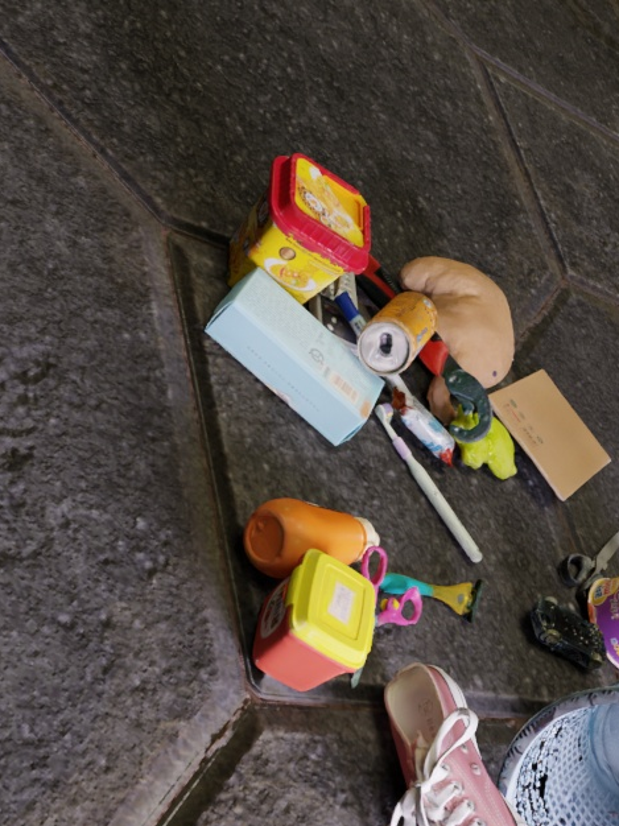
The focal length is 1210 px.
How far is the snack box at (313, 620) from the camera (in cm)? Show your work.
Endpoints: (350, 567), (286, 686)
Physical size ≈ 10.7 cm
Size in pixels = √((350 − 286)² + (686 − 567)²) = 135 px
Depth = focal length × physical size ÷ size in pixels = 1210 × 10.7 ÷ 135 = 95.9 cm
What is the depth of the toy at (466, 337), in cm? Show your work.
Endpoints: (412, 260), (449, 420)
Physical size ≈ 18.8 cm
Size in pixels = √((449 − 412)² + (420 − 260)²) = 164 px
Depth = focal length × physical size ÷ size in pixels = 1210 × 18.8 ÷ 164 = 138.7 cm
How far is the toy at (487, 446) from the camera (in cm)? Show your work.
Endpoints: (458, 409), (515, 474)
Physical size ≈ 9.5 cm
Size in pixels = √((515 − 458)² + (474 − 409)²) = 86 px
Depth = focal length × physical size ÷ size in pixels = 1210 × 9.5 ÷ 86 = 133.7 cm
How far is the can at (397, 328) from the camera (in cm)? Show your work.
Endpoints: (426, 296), (370, 369)
Physical size ≈ 9.4 cm
Size in pixels = √((426 − 370)² + (369 − 296)²) = 92 px
Depth = focal length × physical size ÷ size in pixels = 1210 × 9.4 ÷ 92 = 123.6 cm
